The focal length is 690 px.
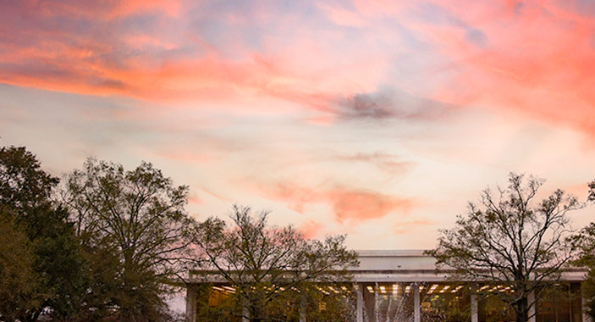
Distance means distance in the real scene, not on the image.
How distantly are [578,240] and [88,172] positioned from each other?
119ft

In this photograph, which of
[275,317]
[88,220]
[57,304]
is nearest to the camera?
[57,304]

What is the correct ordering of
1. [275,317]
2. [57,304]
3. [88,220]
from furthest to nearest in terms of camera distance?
[275,317] → [88,220] → [57,304]

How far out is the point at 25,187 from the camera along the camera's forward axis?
127ft

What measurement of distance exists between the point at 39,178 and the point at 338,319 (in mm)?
33731

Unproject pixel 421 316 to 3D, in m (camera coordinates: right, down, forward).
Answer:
(13.93, 17.41, 74.94)

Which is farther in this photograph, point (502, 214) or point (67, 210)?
point (502, 214)

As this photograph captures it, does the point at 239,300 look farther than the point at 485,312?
No

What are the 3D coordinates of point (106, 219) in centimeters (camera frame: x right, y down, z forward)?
(-1305, 413, 4928)

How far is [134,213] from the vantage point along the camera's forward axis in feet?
167

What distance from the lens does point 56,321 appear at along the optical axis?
36.0 m

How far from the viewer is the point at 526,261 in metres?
53.7

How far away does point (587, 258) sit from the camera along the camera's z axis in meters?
49.3

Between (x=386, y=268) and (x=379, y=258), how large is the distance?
14.2 ft

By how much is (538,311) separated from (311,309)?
75.4 feet

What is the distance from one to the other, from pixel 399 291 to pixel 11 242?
50.7 meters

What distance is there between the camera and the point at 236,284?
54.8 meters

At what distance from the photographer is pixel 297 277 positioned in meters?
54.9

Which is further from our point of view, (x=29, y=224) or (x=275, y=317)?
(x=275, y=317)

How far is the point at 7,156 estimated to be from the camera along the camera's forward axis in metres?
38.8

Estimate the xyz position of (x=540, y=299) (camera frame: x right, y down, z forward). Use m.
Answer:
(20.09, 11.43, 54.42)

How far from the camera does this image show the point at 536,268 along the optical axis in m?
53.3

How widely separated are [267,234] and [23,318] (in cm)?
2285
